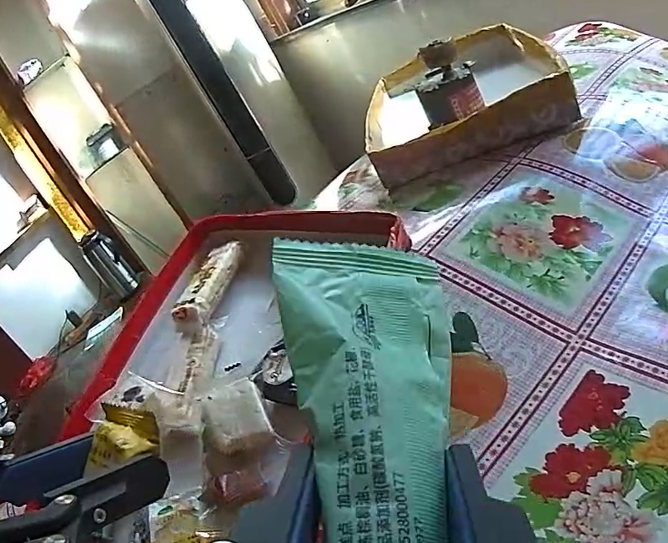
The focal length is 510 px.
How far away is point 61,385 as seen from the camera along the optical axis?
4.640 feet

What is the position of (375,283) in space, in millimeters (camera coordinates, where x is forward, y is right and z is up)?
(147, 12, -3)

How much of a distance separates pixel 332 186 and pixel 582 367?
32.2 centimetres

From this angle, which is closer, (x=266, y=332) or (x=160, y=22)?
(x=266, y=332)

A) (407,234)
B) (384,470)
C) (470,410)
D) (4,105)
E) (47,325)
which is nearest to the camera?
(384,470)

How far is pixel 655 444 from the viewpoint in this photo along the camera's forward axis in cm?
19.5

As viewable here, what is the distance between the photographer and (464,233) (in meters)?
0.345

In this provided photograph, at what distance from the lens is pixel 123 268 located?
1.953 meters

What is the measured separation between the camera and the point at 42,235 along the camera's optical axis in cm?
190.8

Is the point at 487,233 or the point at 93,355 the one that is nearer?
the point at 487,233

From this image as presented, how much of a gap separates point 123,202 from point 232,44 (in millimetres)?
789

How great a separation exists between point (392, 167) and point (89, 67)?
1.907 metres

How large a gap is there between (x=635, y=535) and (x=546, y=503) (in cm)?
4.6

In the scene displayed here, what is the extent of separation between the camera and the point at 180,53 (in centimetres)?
182.1

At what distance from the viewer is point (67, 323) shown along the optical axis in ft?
6.494

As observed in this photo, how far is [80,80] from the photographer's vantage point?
6.038 feet

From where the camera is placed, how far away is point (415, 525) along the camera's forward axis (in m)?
0.096

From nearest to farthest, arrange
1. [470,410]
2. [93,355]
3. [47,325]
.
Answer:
[470,410], [93,355], [47,325]

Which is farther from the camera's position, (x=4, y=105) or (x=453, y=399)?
(x=4, y=105)

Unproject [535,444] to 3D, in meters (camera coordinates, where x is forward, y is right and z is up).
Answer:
(0.230, 0.100, -0.084)

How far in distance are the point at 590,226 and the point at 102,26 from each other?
6.959 feet

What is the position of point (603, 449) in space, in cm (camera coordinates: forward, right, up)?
(20.9, 12.7, -8.2)

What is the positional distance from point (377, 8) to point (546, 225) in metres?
1.567
